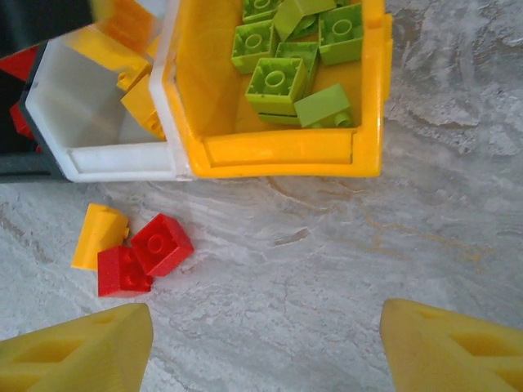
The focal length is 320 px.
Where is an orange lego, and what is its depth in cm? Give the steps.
Location: (104, 230)
Endpoints: (93, 270), (111, 209)
Apparent size = √((111 - 93)² + (270 - 209)²) = 64 px
True size ≈ 4.6 cm
Distance = focal length · true size / apparent size = 320 · 4.6 / 64 = 23.0 cm
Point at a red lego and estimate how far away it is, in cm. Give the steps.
Location: (162, 245)
Endpoints: (140, 263), (182, 228)
Apparent size = √((182 - 140)² + (263 - 228)²) = 55 px
True size ≈ 3.6 cm
Distance = focal length · true size / apparent size = 320 · 3.6 / 55 = 20.9 cm
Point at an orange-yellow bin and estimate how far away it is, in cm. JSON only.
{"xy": [227, 142], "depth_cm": 19.7}
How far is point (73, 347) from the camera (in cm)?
7.0
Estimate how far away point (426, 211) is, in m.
0.19
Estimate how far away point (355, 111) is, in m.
0.22
